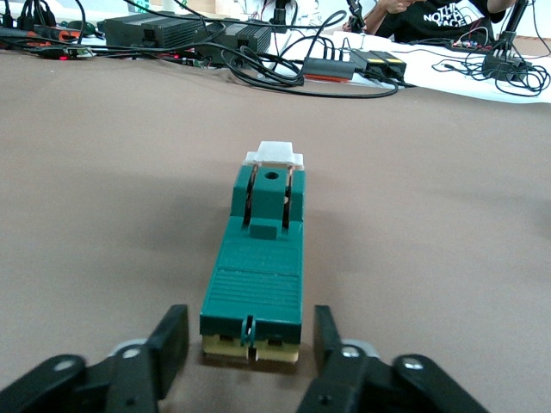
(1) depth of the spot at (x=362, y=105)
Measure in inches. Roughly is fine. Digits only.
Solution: 19
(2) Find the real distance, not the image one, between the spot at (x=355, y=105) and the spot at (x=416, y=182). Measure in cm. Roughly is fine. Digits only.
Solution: 22
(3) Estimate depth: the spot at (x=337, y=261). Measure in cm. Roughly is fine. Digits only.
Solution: 21
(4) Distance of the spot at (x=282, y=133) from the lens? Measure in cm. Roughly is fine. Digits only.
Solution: 38
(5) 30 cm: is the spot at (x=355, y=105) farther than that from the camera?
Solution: yes
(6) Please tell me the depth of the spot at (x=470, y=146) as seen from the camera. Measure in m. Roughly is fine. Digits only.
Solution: 0.39
